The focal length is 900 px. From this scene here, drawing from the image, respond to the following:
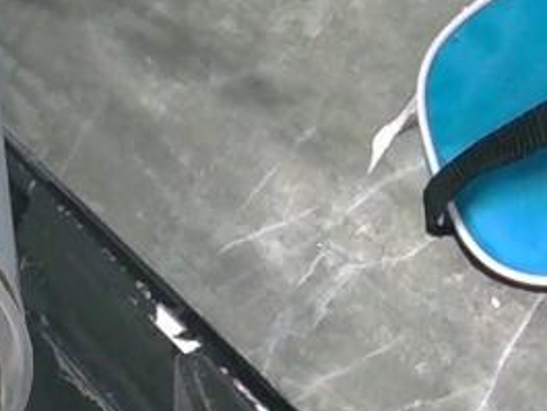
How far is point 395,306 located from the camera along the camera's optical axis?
36.2 centimetres

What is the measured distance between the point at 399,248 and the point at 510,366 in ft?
0.195

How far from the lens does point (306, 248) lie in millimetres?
383

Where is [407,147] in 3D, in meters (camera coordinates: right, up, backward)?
(0.050, 0.022, -0.358)

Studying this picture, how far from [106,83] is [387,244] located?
16.7 cm

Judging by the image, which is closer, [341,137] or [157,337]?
[341,137]

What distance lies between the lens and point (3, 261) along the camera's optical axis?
0.465 ft

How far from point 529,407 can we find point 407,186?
0.092 metres

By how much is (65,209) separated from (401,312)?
0.623ft

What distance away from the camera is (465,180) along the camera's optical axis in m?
0.320

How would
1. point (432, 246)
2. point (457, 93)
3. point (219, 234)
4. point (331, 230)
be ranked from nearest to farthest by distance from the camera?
point (457, 93) < point (432, 246) < point (331, 230) < point (219, 234)

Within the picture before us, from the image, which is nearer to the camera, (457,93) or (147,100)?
(457,93)

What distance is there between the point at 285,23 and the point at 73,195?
14.7 centimetres

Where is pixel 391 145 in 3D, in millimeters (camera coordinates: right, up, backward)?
(44, 23, -362)

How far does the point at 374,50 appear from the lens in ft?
1.197

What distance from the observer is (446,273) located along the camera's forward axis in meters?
0.351

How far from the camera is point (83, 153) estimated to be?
452mm

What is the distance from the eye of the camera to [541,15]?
0.314 metres

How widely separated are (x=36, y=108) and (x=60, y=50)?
0.035 m

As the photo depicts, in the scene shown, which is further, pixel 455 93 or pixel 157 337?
pixel 157 337

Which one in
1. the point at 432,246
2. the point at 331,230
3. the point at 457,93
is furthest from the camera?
the point at 331,230

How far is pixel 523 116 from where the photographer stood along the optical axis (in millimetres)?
313

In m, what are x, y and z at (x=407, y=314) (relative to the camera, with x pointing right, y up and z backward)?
(0.051, -0.043, -0.359)
